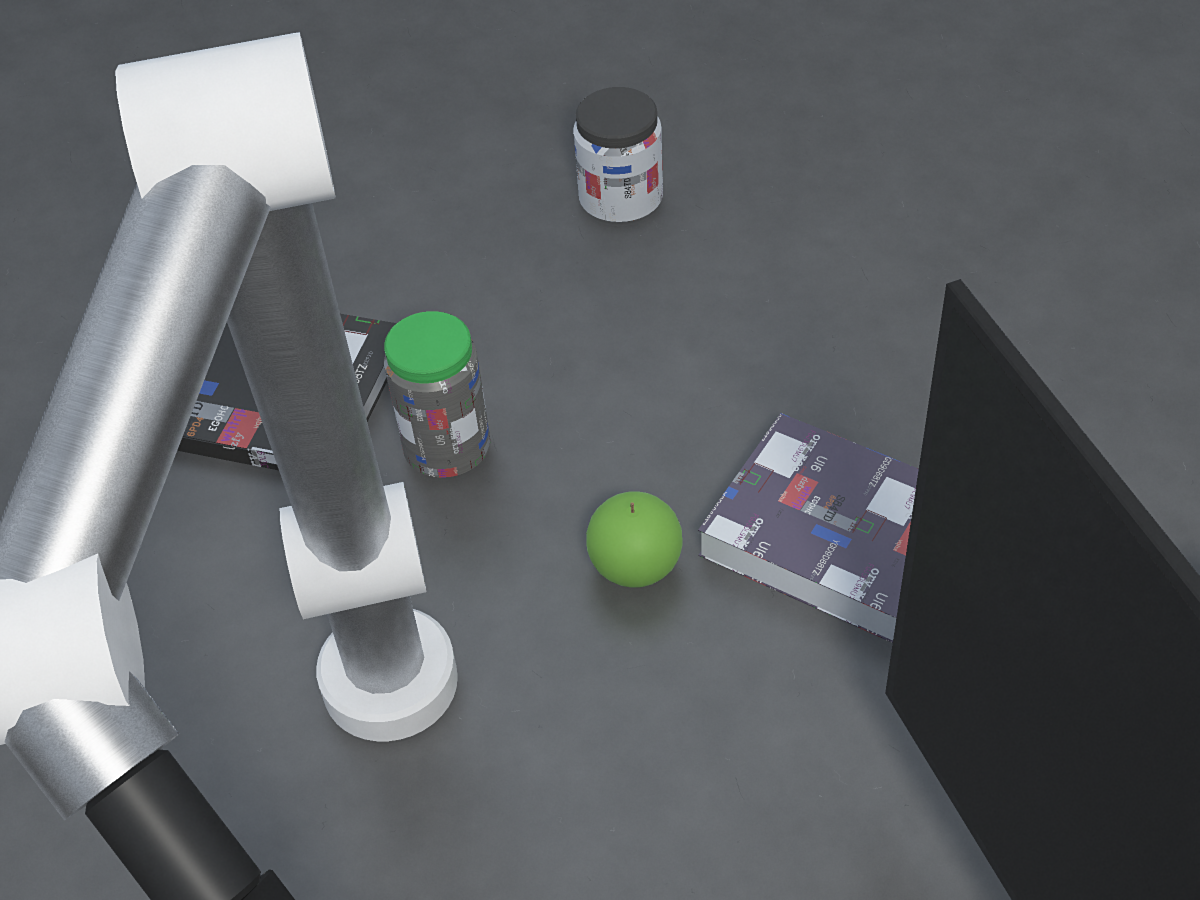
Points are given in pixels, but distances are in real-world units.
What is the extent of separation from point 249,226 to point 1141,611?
0.43 meters

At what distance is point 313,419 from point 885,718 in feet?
1.67

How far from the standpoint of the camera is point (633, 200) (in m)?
1.54

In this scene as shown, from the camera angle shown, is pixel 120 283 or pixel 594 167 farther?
pixel 594 167

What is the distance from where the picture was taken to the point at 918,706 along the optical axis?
3.425 ft

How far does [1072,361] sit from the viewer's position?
1.42 metres

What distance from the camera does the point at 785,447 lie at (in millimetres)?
1331

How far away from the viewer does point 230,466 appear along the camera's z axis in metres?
1.39

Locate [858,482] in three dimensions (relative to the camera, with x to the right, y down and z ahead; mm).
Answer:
(204, 26, 1304)

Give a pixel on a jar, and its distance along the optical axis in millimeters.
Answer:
(618, 154), 1497 millimeters

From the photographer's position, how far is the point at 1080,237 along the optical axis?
4.985ft

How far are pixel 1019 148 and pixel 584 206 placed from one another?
42.8 centimetres

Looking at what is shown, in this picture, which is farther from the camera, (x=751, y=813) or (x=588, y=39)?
(x=588, y=39)

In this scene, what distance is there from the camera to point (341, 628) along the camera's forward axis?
114.2 centimetres

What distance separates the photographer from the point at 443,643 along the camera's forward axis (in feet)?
4.01

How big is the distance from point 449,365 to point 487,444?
118mm

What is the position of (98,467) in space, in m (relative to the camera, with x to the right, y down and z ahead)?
(-0.215, 0.008, 0.709)

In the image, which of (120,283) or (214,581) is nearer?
(120,283)
